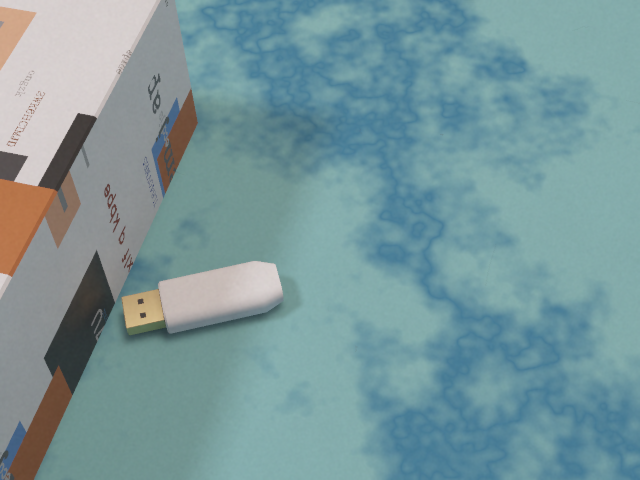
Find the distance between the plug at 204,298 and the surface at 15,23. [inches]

4.0

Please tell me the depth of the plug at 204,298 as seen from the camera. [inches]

13.0

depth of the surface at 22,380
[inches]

11.3

